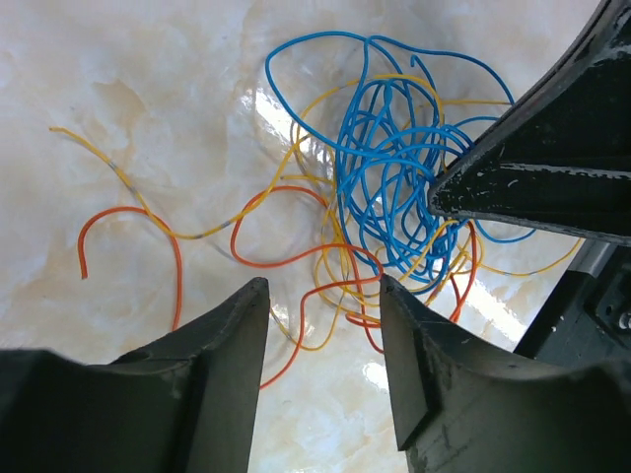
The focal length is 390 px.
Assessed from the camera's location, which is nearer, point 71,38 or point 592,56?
point 592,56

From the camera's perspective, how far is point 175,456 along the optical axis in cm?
6.4

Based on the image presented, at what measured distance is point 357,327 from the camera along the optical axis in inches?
8.62

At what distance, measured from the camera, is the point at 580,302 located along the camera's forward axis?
280 mm

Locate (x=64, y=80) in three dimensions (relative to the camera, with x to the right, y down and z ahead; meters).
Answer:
(-0.103, -0.063, 0.154)

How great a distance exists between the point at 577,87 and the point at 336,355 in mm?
166

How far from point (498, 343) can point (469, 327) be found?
30mm

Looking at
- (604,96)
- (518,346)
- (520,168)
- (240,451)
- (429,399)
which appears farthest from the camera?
(518,346)

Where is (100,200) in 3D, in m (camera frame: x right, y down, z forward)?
(-0.095, -0.016, 0.164)

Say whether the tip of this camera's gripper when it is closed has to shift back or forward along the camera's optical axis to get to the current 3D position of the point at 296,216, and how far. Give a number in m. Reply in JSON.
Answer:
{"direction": "forward", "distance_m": 0.048}

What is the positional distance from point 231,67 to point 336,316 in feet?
0.449

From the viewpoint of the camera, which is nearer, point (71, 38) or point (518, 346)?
point (71, 38)

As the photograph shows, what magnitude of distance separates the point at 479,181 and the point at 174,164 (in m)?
0.131

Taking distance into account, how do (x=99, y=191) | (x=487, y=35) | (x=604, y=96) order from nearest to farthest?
(x=604, y=96) < (x=99, y=191) < (x=487, y=35)

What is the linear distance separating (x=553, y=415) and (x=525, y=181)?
12.3 centimetres

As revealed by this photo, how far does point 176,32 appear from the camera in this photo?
16.5cm

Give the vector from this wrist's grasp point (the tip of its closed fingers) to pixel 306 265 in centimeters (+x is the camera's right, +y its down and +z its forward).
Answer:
(-0.9, -0.4, 5.3)

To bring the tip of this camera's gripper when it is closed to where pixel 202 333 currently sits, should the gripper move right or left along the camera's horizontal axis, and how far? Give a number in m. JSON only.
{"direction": "left", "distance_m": 0.028}

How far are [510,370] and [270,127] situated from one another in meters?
0.155

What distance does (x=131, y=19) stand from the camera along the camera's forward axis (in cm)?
15.8

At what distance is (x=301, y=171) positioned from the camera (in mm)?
194

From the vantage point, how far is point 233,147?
181 millimetres

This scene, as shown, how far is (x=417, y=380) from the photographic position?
0.085m

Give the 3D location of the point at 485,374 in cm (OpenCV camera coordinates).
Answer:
(2.2, 1.8, 5.0)

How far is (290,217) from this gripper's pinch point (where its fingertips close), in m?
0.057

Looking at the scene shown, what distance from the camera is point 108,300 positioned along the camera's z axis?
0.562 feet

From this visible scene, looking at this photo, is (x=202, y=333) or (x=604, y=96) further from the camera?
(x=604, y=96)
